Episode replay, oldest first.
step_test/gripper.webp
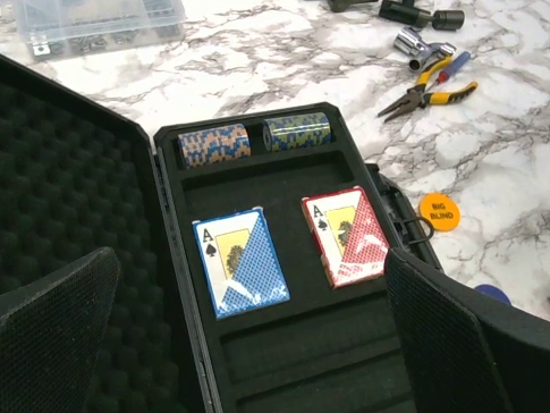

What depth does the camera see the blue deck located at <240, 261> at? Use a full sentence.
Relative to the camera, the blue deck located at <240, 261> sits at a depth of 393 millimeters.
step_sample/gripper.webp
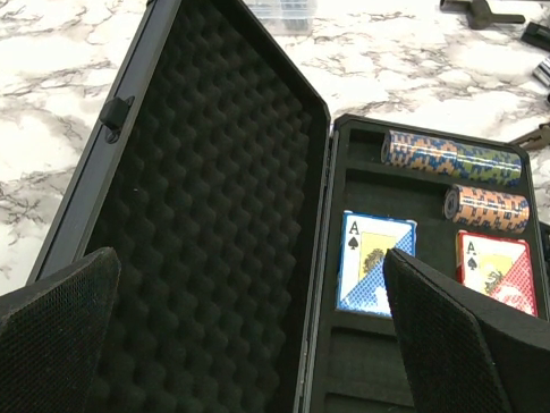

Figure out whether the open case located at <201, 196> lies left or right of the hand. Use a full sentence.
In this image, the open case located at <201, 196> sits on the gripper's left.
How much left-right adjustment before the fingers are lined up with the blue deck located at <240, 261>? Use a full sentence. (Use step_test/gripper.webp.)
I need to move sideways to line up with the blue deck located at <240, 261>, and the move is 19 millimeters left.
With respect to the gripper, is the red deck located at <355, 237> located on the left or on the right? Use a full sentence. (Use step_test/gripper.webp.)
To bring the tool in line with the red deck located at <355, 237>, nudge it right.
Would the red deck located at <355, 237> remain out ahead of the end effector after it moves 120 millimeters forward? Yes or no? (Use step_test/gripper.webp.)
yes
